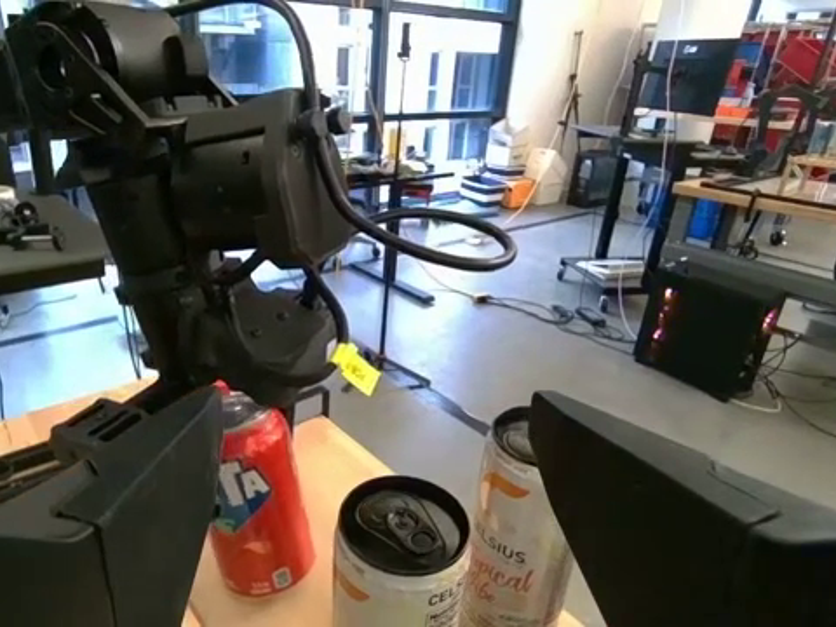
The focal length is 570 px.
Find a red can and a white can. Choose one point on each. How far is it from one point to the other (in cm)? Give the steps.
Red can: at (263, 549), depth ~ 35.4 cm
White can: at (403, 530), depth ~ 23.2 cm
Offset across the image ~ 9.5 cm
Depth offset = 35.4 - 23.2 = 12.2 cm
Distance = sqrt(offset across the image**2 + depth offset**2) = sqrt(9.5**2 + 12.2**2) = 15.5 cm
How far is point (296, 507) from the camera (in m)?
0.364
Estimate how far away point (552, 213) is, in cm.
546.0
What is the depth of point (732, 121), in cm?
301.1
